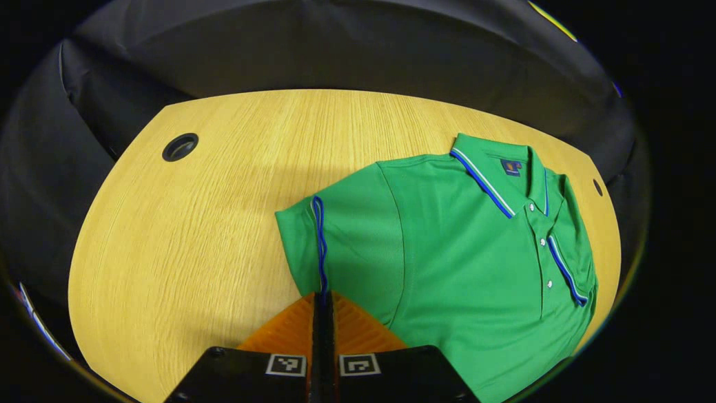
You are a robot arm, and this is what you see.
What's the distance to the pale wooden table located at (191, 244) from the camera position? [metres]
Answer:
0.139 metres
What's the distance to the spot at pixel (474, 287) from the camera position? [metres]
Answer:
0.144 metres
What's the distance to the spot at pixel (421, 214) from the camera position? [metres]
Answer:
0.177 metres
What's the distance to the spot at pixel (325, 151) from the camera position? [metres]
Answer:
0.206 metres
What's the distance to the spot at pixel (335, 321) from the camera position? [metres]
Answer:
0.098 metres
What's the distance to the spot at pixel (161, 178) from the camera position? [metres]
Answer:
0.168 metres
